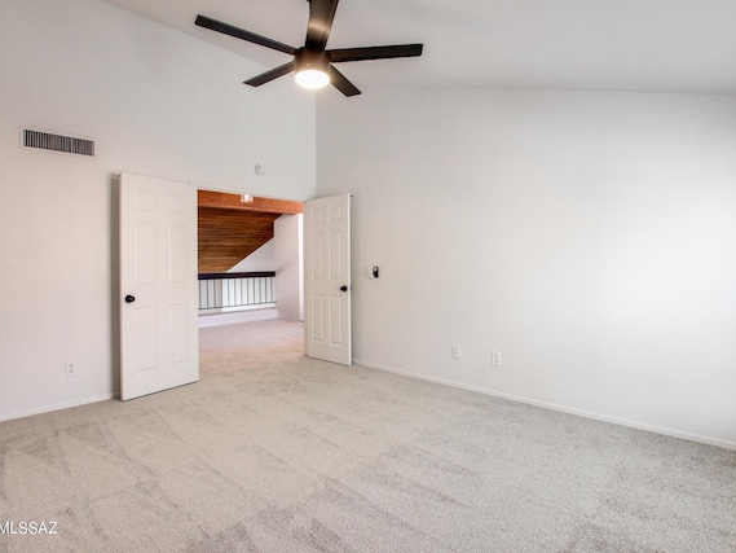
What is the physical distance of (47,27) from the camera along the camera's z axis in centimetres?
316

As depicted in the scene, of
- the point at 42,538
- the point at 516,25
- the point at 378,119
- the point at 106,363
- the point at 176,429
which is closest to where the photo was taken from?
the point at 42,538

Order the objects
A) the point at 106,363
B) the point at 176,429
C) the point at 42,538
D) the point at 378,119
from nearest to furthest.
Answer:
the point at 42,538, the point at 176,429, the point at 106,363, the point at 378,119

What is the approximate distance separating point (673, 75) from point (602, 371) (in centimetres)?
217

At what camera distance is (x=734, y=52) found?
217cm

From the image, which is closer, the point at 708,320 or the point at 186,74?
the point at 708,320

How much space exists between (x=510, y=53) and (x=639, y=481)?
293 cm

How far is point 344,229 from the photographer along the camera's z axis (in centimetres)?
471

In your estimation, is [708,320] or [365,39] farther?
[365,39]

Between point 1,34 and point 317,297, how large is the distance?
374cm

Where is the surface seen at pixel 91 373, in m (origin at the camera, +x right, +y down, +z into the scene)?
(-2.51, 0.88, 3.45)

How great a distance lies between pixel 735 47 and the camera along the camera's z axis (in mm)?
2114

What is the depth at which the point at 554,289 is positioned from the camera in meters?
3.39

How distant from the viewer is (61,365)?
3.29 m

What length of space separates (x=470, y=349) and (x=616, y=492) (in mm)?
1786

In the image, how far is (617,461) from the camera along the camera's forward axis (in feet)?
8.42

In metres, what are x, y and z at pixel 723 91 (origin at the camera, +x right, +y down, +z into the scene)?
(2.39, -1.24, 2.67)

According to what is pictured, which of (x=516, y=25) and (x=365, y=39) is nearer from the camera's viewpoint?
(x=516, y=25)

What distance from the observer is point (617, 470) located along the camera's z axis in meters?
2.46

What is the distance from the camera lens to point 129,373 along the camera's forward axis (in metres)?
3.54

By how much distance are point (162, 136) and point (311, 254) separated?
2.14 metres

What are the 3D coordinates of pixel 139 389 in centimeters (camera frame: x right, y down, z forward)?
(-216, 106, 360)

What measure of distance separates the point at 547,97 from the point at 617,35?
1.13 m
